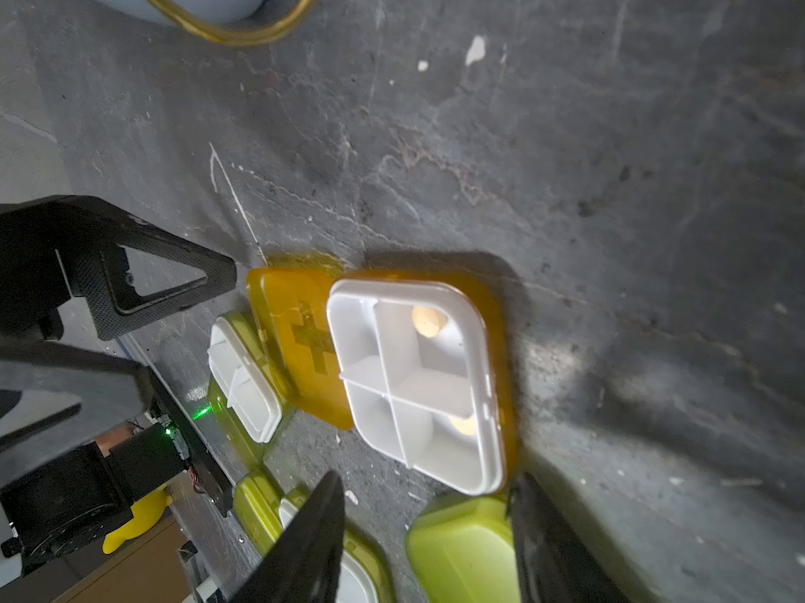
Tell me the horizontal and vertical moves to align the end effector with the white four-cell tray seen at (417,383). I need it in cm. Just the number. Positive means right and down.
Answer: [-0.6, -0.6]
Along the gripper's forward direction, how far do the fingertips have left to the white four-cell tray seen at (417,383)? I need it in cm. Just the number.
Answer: 3.2
